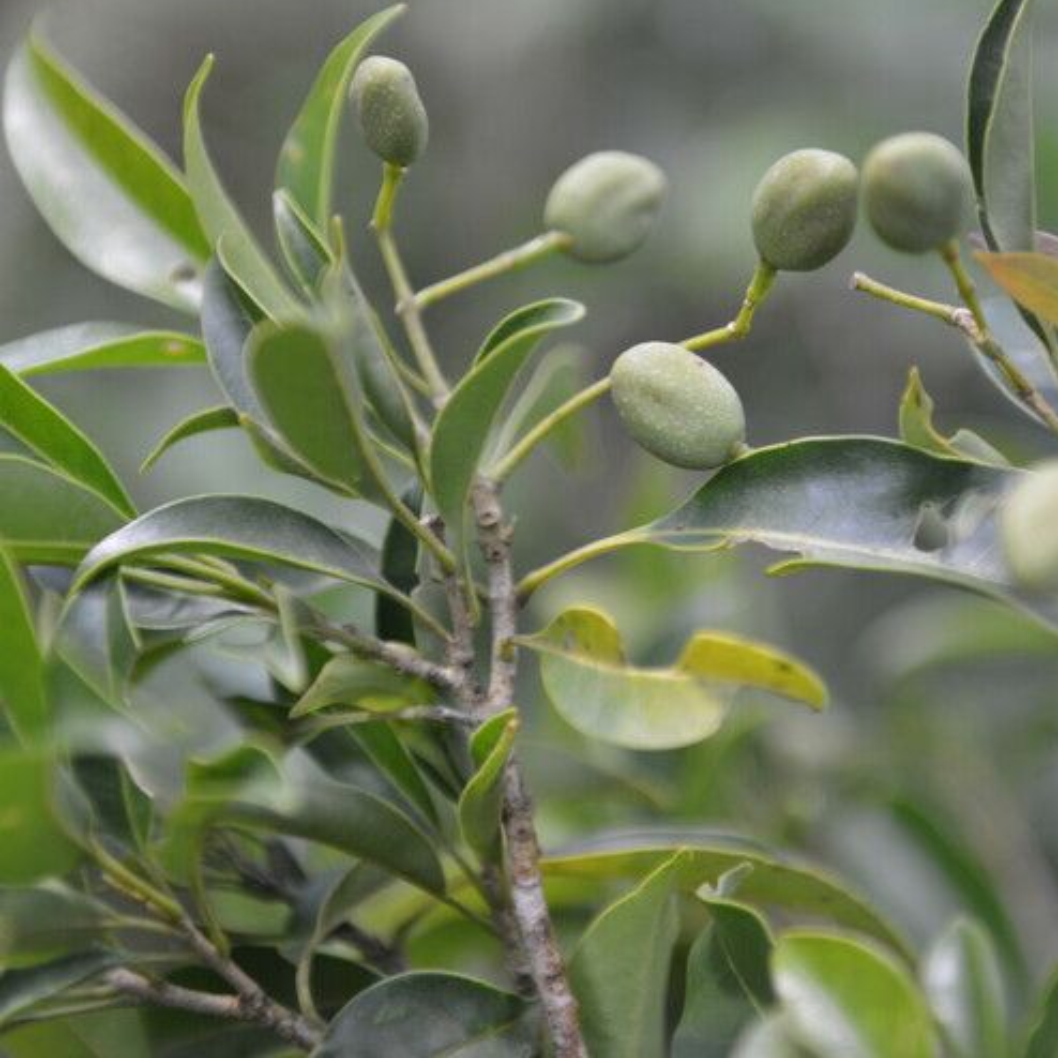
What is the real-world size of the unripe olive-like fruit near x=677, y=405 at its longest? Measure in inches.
0.6
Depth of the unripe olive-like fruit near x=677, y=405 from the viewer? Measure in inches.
11.2
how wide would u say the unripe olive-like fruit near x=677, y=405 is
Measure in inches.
0.4
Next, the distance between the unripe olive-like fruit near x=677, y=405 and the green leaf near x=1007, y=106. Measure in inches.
1.8
